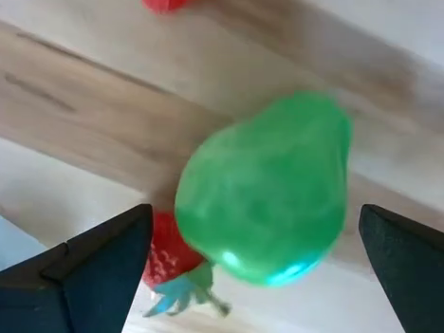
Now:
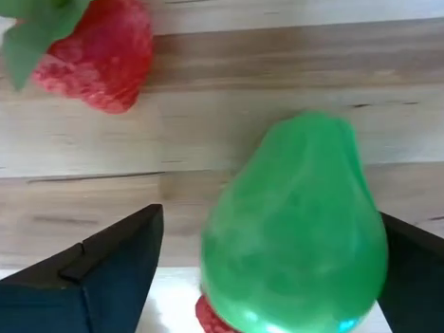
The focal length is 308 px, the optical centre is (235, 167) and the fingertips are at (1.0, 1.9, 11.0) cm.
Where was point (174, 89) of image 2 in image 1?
[215, 18]
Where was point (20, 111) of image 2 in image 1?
out of view
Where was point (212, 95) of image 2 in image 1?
[240, 41]
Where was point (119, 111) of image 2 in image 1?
[155, 7]
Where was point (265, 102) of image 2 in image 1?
[279, 69]
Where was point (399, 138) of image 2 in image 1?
[364, 150]
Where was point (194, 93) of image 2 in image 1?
[226, 31]
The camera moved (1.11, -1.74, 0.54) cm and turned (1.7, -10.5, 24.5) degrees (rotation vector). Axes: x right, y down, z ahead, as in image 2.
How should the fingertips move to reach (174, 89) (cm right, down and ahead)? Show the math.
Same point in image 1: (215, 18)
Lens distortion: small
Corrected for the turn = (215, 18) rotated by (-1.7, 10.5, -24.5) degrees = (213, 40)
Shift in y = 40 − 89 = -49 px
Pixels from centre = 40 − 167 = -127 px
Depth = (focal length × move down − pixels from centre × move ahead) / shift = (308 × (-1.74) − (-127) × 0.54) / (-49) = (-535.92 − (-68.58)) / (-49) = -467.34 / (-49) = 9.5 cm
Right of the camera = (x − centre x) × depth / focal length = (174 − 235) × 9.5 / 308 = -1.9 cm
Down from the camera = (y − centre y) × depth / focal length = (89 − 167) × 9.5 / 308 = -2.4 cm
Offset = (right, down, depth) − fingertips = (-1.9, -2.4, 9.5) − (1.0, 1.9, 11.0) = (-2.9, -4.3, -1.5) cm
Would the fingertips close on that exact spot? no
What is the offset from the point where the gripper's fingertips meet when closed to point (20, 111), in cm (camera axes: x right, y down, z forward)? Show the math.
Same point in image 1: out of view, so can't triangulate
Estimated depth ≈ 10.4 cm
Right of the camera = (x − centre x) × depth / focal length = (20 − 235) × 10.4 / 308 = -7.3 cm
Down from the camera = (y − centre y) × depth / focal length = (111 − 167) × 10.4 / 308 = -1.9 cm
Offset = (right, down, depth) − fingertips = (-7.3, -1.9, 10.4) − (1.0, 1.9, 11.0) = (-8.3, -3.8, -0.6) cm
Would the fingertips close on that exact spot? no
